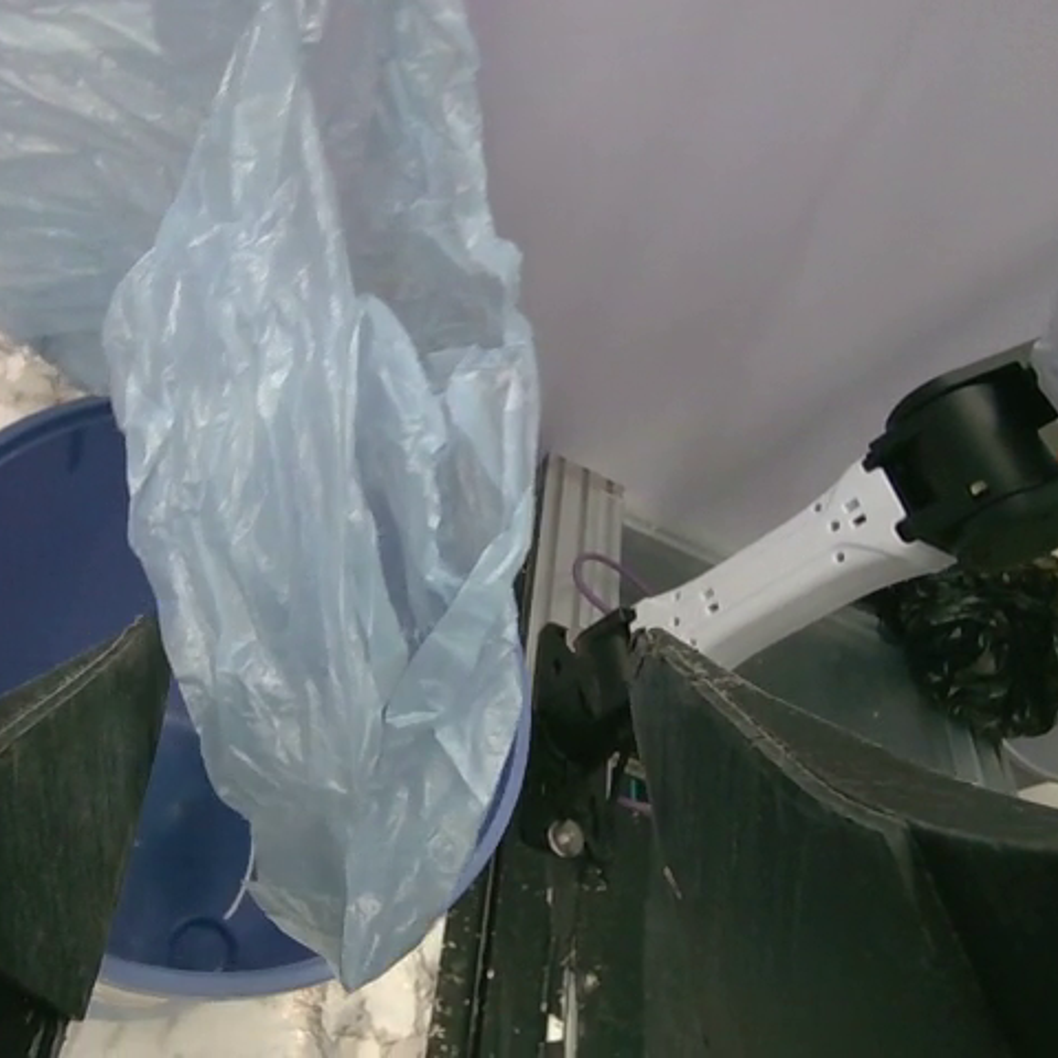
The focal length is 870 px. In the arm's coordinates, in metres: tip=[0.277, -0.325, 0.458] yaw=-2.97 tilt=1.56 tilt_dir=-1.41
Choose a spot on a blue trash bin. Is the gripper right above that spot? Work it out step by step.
Blue trash bin: pixel (12, 571)
Spot straight below the gripper: (92, 1048)
Error right in the picture ≈ -0.090 m
Error up in the picture ≈ 0.133 m
Picture right, in the arm's axes = (cos(yaw), sin(yaw)) = (cos(-2.97), sin(-2.97)) = (-0.985, -0.171)
Picture up, in the arm's axes = (-sin(yaw), cos(yaw)) = (0.171, -0.985)
Move = error right · picture right + error up · picture up = -0.090 · (-0.985, -0.171) + 0.133 · (0.171, -0.985) = (0.111, -0.116) m
Target = tip + move = (0.277, -0.325) + (0.111, -0.116) = (0.388, -0.441) m
Distance to move = √(0.111² + (-0.116)²) = 0.161 m
Lined up (within 0.02 m)? 0.161 ≥ 0.02, so no
